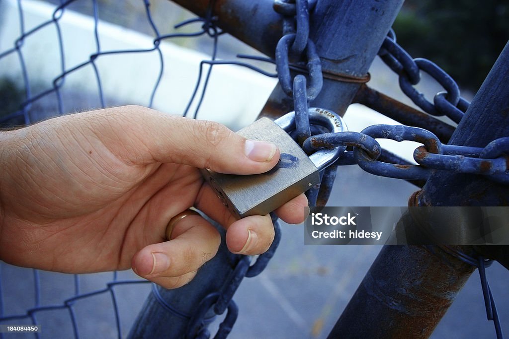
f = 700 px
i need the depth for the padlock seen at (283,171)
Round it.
0.32 meters

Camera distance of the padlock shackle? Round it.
0.33 meters

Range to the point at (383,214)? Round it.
0.32 meters

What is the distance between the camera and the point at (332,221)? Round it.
0.33 meters

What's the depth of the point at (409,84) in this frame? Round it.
0.36 meters

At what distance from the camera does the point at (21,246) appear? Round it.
0.38 meters

